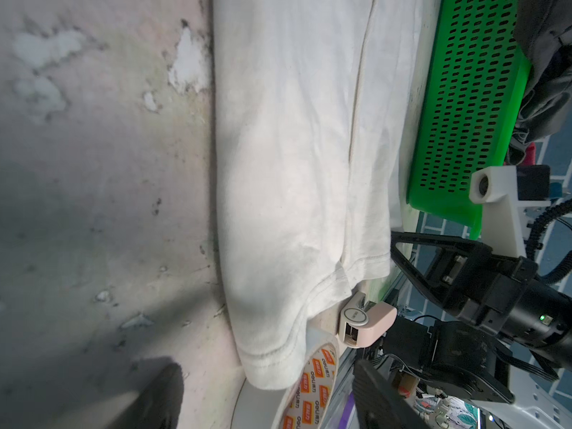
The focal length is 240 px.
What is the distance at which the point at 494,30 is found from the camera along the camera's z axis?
0.321m

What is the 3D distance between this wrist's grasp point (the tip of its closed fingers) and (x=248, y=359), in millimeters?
22

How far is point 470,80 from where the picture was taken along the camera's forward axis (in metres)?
0.338

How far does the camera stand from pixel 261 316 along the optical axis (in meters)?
0.106

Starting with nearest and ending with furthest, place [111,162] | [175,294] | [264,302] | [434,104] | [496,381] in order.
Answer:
[111,162], [175,294], [264,302], [496,381], [434,104]

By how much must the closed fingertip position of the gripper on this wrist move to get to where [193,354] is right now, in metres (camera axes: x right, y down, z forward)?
(-0.031, -0.001, 0.008)

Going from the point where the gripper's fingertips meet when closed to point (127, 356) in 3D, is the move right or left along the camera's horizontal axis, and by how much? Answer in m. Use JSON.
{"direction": "left", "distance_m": 0.045}

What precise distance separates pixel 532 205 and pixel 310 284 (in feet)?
0.723

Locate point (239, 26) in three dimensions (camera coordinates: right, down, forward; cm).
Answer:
(-1.6, -5.9, 8.5)

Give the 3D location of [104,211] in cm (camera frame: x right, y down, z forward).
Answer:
(-5.3, -0.1, 6.6)

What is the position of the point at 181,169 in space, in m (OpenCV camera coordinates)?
(-0.037, -0.014, 0.082)

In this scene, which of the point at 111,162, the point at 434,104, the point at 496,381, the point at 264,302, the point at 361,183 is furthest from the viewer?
the point at 434,104

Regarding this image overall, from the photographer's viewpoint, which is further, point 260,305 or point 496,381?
point 496,381

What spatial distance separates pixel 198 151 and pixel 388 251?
0.666 ft

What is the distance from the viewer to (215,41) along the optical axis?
3.32 inches

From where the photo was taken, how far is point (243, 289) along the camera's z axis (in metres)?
0.101

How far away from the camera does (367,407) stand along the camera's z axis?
7.6 cm

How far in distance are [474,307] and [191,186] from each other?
241mm

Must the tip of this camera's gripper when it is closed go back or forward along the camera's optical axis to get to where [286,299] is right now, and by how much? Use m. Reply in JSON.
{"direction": "forward", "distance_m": 0.026}

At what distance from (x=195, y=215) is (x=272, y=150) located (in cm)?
4.0

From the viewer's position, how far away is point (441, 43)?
357 millimetres

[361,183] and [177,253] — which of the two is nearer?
[177,253]

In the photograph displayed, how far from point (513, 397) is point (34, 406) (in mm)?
440

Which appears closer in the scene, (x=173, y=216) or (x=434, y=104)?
(x=173, y=216)

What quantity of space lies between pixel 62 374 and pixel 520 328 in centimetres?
30.2

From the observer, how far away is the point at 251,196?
9.7 centimetres

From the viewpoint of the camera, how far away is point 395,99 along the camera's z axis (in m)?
0.211
